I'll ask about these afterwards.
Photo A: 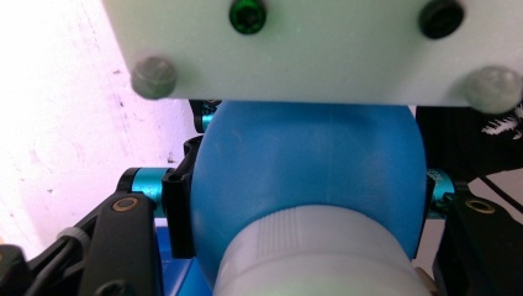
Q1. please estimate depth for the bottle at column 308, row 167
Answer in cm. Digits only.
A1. 6.7

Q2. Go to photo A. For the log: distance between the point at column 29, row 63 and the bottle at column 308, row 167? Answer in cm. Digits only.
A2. 32.0

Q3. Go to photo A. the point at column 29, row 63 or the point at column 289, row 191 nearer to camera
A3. point at column 289, row 191

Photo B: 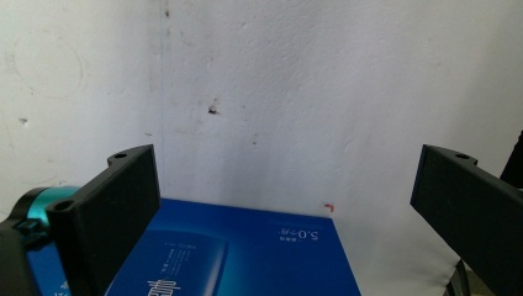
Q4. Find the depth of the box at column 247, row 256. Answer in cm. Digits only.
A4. 19.0

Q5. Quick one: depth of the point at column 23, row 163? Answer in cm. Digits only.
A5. 23.1

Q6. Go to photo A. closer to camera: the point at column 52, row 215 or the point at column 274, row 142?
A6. point at column 274, row 142

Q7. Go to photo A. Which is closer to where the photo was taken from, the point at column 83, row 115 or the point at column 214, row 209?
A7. point at column 214, row 209

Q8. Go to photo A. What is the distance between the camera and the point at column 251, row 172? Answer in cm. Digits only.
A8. 6.9

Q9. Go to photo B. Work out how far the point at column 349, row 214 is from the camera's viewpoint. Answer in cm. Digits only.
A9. 25.0

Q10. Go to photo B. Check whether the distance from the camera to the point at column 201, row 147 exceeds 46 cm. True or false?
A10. false

